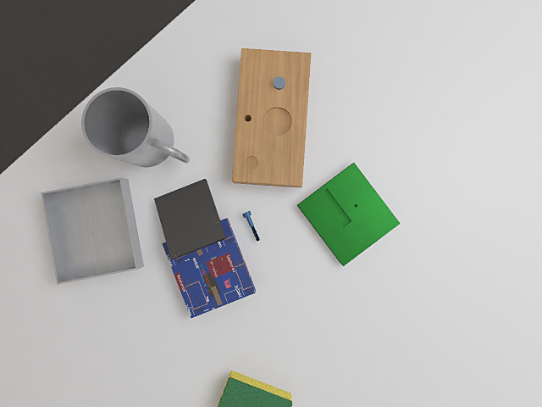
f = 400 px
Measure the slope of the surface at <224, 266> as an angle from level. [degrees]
0
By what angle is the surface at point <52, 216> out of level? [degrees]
89
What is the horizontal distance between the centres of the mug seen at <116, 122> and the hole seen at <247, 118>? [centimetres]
14.1
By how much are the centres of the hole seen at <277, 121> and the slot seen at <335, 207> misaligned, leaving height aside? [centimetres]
13.3
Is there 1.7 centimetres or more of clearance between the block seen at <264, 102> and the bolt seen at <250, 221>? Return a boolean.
True
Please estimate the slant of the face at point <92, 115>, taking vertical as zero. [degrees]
1
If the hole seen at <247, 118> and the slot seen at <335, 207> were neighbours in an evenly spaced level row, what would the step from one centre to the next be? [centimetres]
16.0
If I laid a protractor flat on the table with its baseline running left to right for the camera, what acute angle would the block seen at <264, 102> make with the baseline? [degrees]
86
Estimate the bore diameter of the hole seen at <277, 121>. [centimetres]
3.7
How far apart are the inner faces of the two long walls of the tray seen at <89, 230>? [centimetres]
10.0
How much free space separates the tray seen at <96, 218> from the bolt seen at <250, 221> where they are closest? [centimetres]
14.3
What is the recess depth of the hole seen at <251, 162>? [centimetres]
0.4
